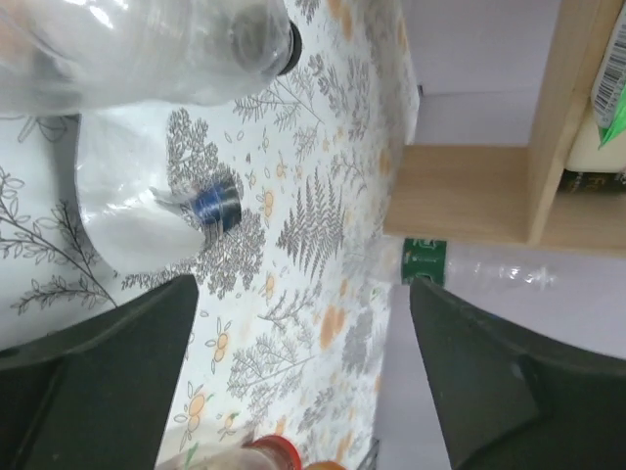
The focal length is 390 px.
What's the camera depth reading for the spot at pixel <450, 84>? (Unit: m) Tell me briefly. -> The depth is 0.801m.
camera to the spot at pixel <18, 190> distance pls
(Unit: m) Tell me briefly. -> Around 0.116m.
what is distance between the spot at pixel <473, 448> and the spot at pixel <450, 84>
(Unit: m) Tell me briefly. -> Close to 0.845m.
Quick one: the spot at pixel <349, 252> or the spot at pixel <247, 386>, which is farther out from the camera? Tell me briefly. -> The more distant is the spot at pixel <349, 252>.
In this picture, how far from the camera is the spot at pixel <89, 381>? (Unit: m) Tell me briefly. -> About 0.078m.
